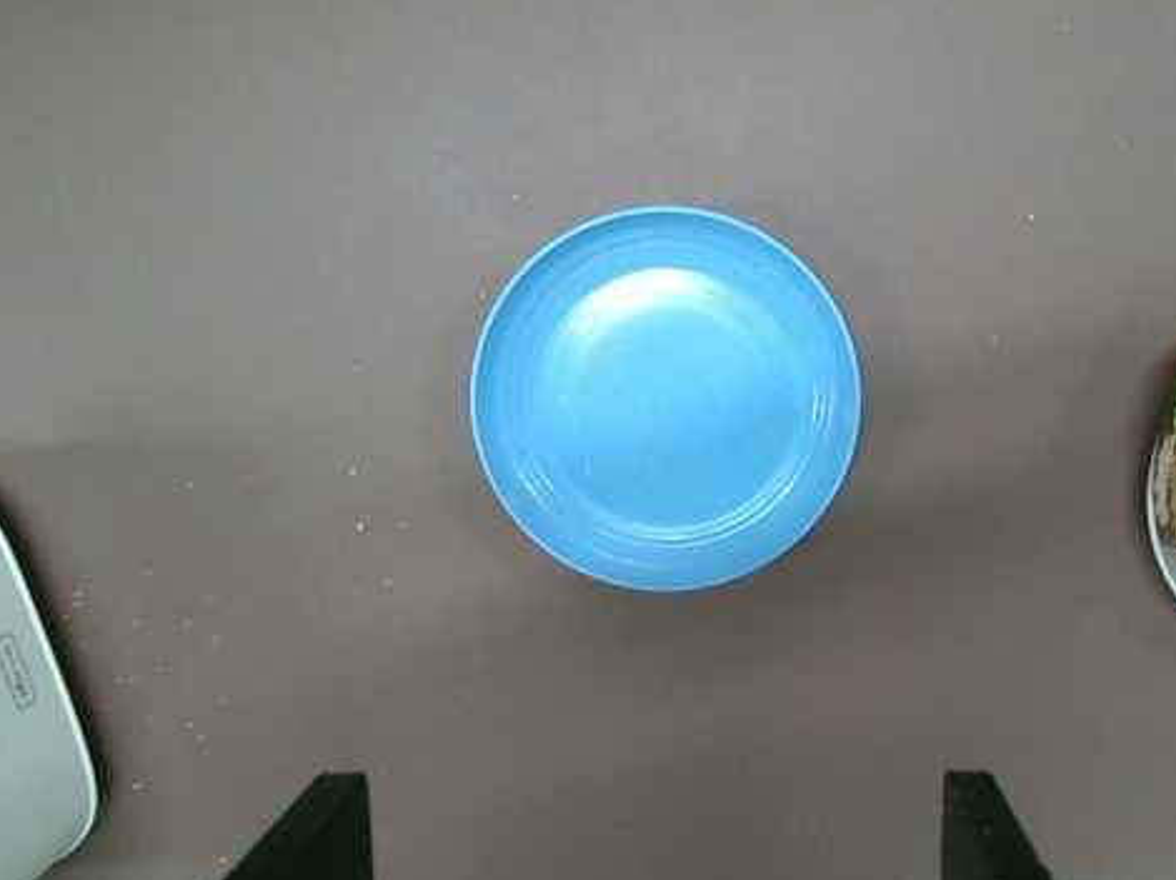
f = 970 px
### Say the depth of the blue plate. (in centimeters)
51.1

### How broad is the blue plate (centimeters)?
19.9

